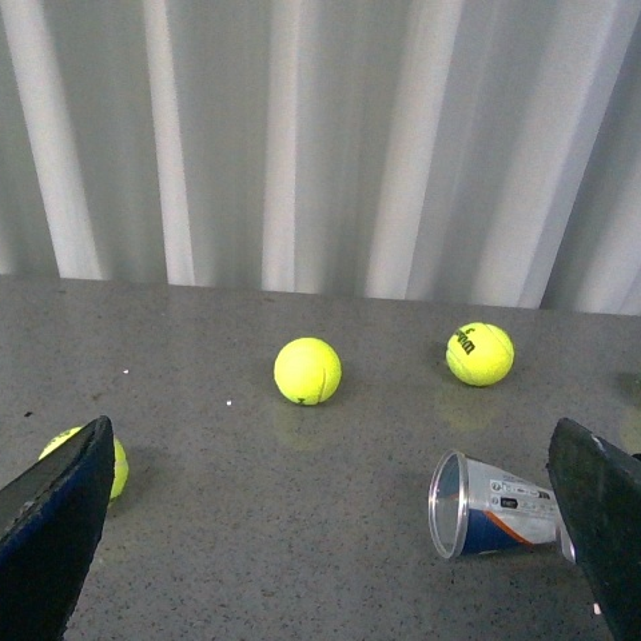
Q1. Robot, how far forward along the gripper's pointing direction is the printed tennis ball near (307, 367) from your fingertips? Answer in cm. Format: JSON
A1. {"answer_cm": 35.2}

